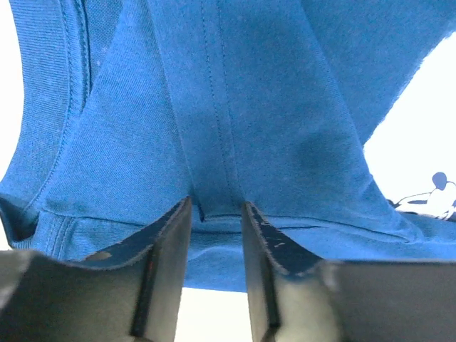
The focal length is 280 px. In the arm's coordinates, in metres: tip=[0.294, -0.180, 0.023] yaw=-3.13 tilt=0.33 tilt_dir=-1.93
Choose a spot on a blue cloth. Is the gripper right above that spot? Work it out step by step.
Blue cloth: pixel (225, 103)
Where the gripper would land: (214, 195)
Gap right in the image ~ 0.007 m
Gap up in the image ~ 0.053 m
Image right, in the arm's axes = (cos(yaw), sin(yaw)) = (cos(-3.13), sin(-3.13)) = (-1.000, -0.012)
Image up, in the arm's axes = (-sin(yaw), cos(yaw)) = (0.012, -1.000)
Move = gap right * image right + gap up * image up = 0.007 * (-1.000, -0.012) + 0.053 * (0.012, -1.000) = (-0.006, -0.053) m
Goal = tip + move = (0.294, -0.180) + (-0.006, -0.053) = (0.288, -0.233) m
Distance to move = sqrt((-0.006)**2 + (-0.053)**2) = 0.053 m
Lined up (within 0.02 m)? 0.053 >= 0.02, so no
